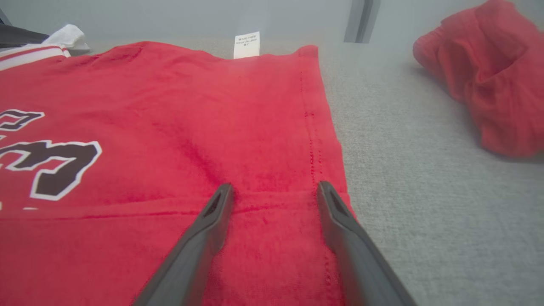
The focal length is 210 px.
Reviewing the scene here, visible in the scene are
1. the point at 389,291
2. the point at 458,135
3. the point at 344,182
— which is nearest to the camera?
the point at 389,291

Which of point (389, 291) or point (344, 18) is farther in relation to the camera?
point (344, 18)

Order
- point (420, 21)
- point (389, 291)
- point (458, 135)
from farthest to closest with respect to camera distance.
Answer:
point (420, 21), point (458, 135), point (389, 291)

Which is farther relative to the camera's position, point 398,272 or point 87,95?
point 87,95

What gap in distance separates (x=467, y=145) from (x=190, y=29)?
2.123 ft

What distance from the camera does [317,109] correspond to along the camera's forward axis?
151 mm

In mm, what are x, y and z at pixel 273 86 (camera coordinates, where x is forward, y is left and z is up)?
(170, -1, 68)

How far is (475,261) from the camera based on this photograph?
9.4 cm

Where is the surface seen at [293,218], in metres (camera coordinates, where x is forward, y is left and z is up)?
(0.100, -0.010, -0.023)

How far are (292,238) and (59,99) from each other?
0.21 metres

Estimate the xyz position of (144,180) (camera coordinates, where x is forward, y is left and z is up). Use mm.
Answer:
(110, 68, -5)

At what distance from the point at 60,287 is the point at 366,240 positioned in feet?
0.40

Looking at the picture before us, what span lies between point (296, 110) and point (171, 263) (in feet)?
0.41

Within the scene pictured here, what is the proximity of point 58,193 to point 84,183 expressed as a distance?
13mm

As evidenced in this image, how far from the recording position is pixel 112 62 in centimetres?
19.0

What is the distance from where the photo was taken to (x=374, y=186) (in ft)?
0.38

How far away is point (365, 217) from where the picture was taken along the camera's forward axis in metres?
0.11

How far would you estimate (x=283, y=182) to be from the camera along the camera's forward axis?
0.11 metres

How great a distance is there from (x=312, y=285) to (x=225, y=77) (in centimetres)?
16.6

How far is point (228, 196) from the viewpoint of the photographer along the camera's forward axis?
96mm

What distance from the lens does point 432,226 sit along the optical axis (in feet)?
0.34

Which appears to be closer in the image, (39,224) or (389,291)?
(389,291)

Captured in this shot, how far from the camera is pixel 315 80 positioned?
0.563 ft
